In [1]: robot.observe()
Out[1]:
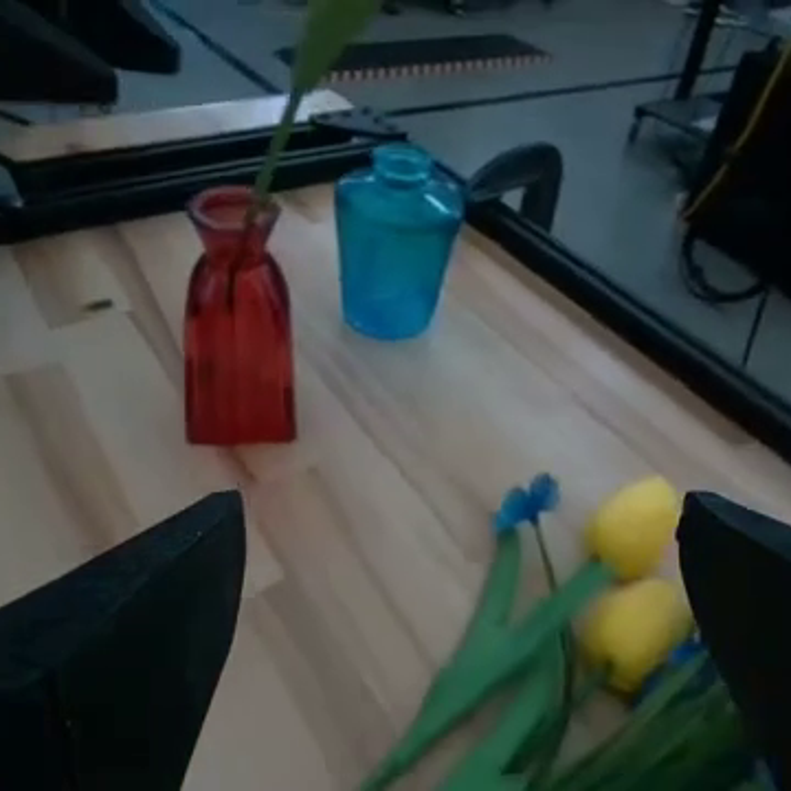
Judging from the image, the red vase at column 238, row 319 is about twelve centimetres long.
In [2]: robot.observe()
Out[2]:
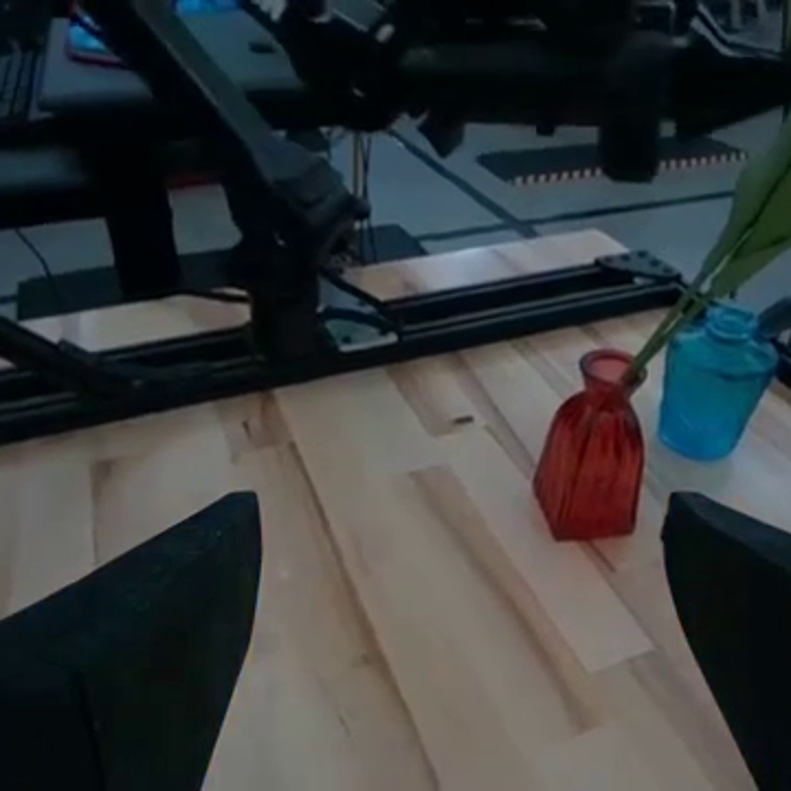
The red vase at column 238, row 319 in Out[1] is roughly four centimetres across.
